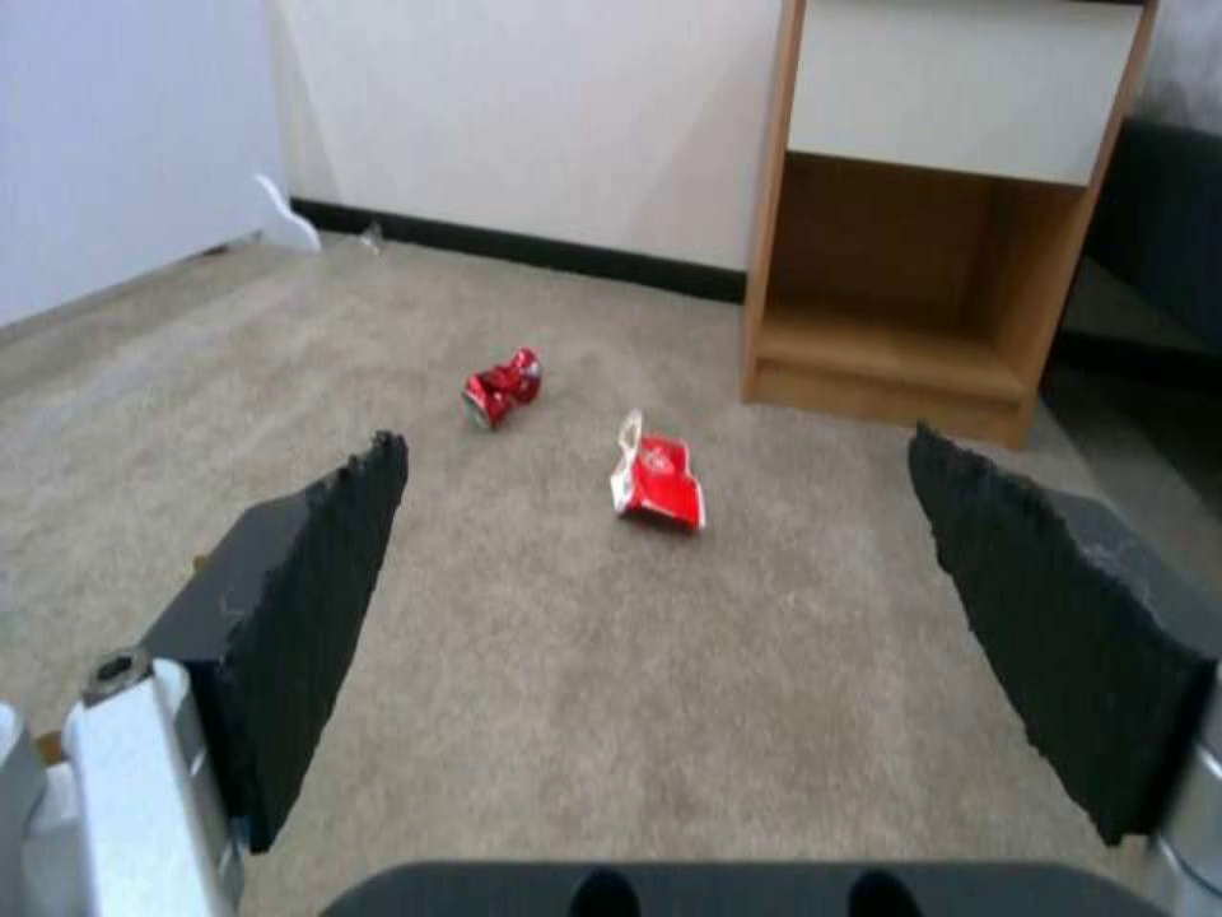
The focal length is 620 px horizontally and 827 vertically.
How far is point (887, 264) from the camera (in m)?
1.116
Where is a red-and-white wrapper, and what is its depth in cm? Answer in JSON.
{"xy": [656, 480], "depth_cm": 69.6}
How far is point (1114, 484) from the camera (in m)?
0.838
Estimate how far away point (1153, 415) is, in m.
1.005
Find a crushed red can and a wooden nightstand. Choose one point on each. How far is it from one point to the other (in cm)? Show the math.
Crushed red can: pixel (500, 385), depth ≈ 83.2 cm
Wooden nightstand: pixel (942, 256), depth ≈ 108.9 cm
Gap across the image ≈ 76.0 cm
Depth gap = 108.9 − 83.2 = 25.7 cm
Total distance = √(gap across the image² + depth gap²) = √(76.0² + 25.7²) = 80.2 cm
